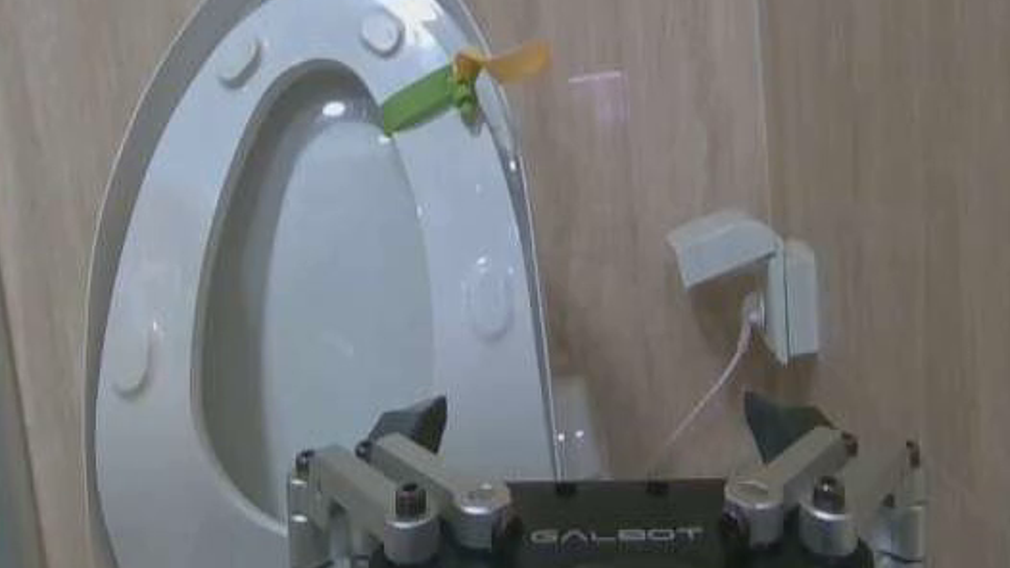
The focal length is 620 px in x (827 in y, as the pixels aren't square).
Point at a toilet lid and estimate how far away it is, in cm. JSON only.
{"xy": [275, 235], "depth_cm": 57.5}
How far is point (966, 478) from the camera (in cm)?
44.9
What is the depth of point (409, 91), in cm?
53.5
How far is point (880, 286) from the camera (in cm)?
56.0
